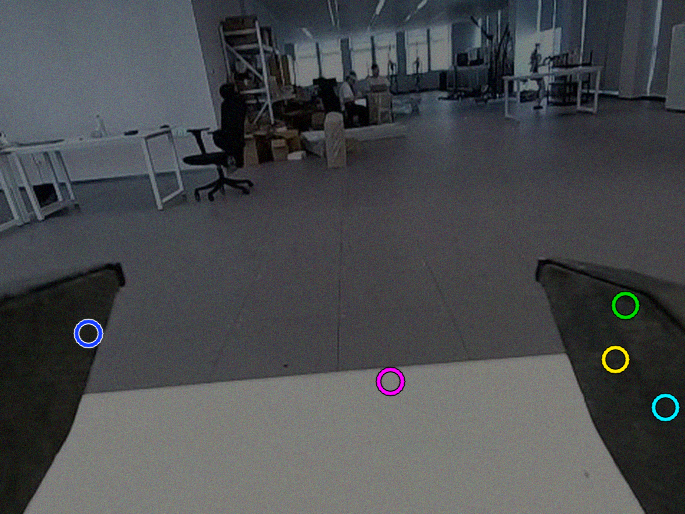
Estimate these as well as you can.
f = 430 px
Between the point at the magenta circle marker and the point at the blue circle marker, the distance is 40 cm.
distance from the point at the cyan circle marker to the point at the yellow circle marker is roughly 1 cm
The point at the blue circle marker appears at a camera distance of 9 cm.
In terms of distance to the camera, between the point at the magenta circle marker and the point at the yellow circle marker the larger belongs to the point at the magenta circle marker.
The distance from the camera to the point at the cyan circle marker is 6 cm.
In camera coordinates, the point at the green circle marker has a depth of 7 cm.
